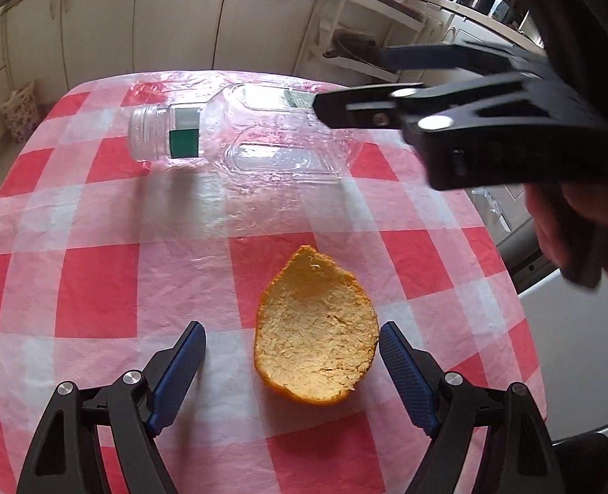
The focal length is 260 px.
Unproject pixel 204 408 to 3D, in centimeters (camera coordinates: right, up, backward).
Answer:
(-4.4, -7.3, -9.5)

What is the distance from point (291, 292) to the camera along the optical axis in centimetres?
11.8

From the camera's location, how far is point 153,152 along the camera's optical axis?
13.0 cm

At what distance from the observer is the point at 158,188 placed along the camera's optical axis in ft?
0.49

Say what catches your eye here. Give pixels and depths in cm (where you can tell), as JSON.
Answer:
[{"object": "bottle", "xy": [245, 129]}, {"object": "checkered table", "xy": [98, 294], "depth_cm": 10.4}, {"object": "orange peel", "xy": [316, 340], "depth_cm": 10.8}]

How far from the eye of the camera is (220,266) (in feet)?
0.45

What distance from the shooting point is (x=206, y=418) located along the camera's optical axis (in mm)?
93

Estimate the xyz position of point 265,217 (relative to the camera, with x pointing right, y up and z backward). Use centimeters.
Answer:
(-2.5, 1.9, -16.4)

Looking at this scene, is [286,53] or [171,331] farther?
[286,53]

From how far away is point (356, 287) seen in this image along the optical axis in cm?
12.5

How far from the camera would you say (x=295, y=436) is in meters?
0.10

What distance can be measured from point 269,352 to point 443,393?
70 mm

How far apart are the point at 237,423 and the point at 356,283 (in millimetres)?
89

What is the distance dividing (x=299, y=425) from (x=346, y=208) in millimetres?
148

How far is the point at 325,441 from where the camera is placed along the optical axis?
10.1 cm

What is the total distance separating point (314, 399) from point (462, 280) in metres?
0.17

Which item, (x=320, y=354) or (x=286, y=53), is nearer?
(x=320, y=354)

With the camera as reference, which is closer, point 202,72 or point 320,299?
point 320,299
